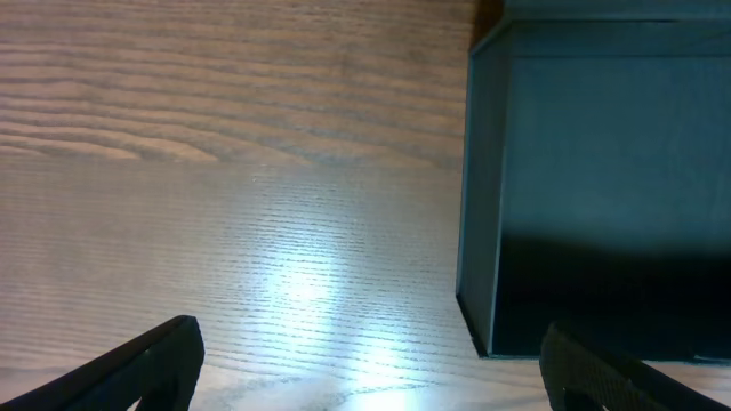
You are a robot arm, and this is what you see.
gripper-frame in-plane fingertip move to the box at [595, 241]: Right by 7 inches and down by 3 inches.
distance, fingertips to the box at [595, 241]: 10 inches.
